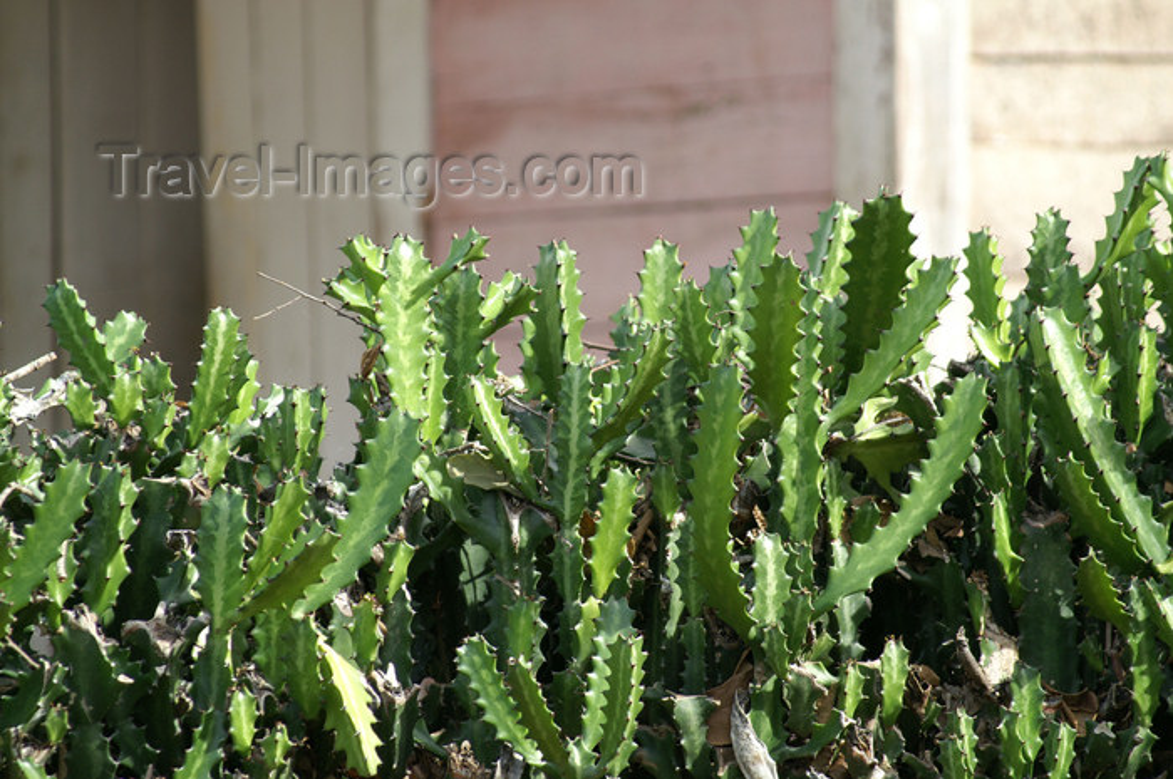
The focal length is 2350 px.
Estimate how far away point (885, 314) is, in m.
2.054
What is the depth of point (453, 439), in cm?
201.8
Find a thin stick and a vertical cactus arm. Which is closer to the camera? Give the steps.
Thin stick: pixel (312, 299), depth ≈ 217.6 cm
Vertical cactus arm: pixel (719, 496), depth ≈ 188.8 cm
Comparison: 188.8 < 217.6
Closer to the camera: vertical cactus arm
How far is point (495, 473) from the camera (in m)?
1.972
